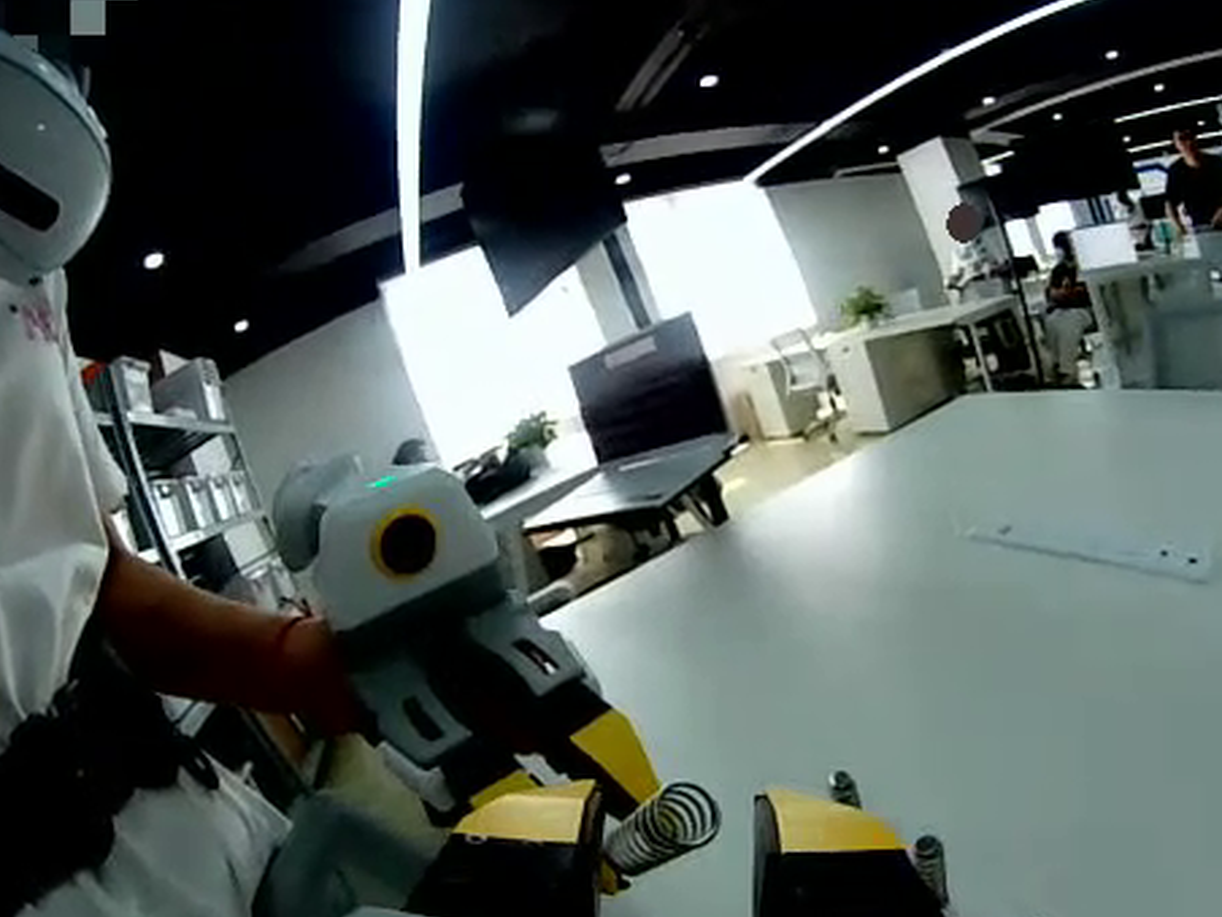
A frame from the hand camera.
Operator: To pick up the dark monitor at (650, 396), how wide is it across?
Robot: approx. 0.22 metres
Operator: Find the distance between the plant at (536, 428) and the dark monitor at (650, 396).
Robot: approx. 2.36 metres
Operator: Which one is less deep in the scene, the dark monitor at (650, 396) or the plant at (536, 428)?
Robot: the dark monitor
